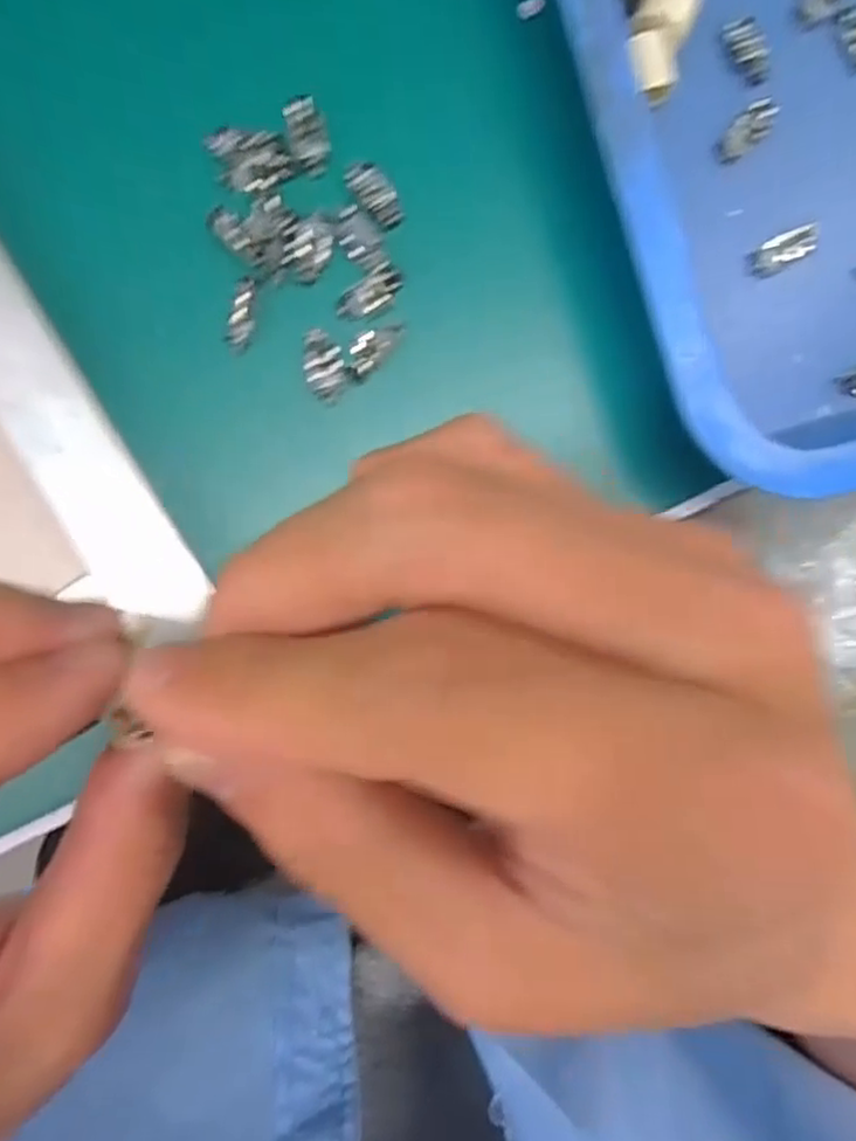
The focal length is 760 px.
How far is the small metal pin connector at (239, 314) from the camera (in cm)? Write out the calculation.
Opposite edges: (246, 276), (239, 351)
True size ≈ 2.6 cm
Apparent size = √((246 − 239)² + (351 − 276)²) = 75 px
Distance = focal length × true size / apparent size = 760 × 2.6 / 75 = 26.3 cm
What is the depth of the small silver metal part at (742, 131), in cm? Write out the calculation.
Opposite edges: (715, 157), (777, 105)
True size ≈ 3.1 cm
Apparent size = √((777 − 715)² + (157 − 105)²) = 81 px
Distance = focal length × true size / apparent size = 760 × 3.1 / 81 = 29.1 cm
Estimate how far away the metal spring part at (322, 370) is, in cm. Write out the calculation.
Opposite edges: (316, 329), (331, 401)
True size ≈ 2.7 cm
Apparent size = √((331 − 316)² + (401 − 329)²) = 74 px
Distance = focal length × true size / apparent size = 760 × 2.7 / 74 = 27.7 cm
